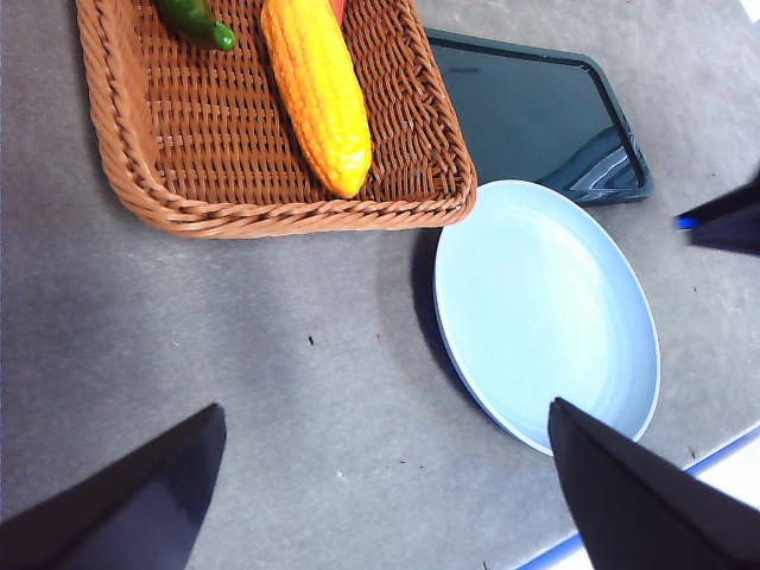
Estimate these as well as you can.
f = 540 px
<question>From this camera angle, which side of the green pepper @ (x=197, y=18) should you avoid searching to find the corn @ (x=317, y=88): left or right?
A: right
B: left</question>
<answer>B</answer>
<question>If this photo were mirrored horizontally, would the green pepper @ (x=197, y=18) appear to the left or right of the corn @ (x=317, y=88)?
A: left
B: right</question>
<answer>B</answer>
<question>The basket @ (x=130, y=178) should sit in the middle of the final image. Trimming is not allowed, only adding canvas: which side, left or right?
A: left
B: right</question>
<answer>A</answer>
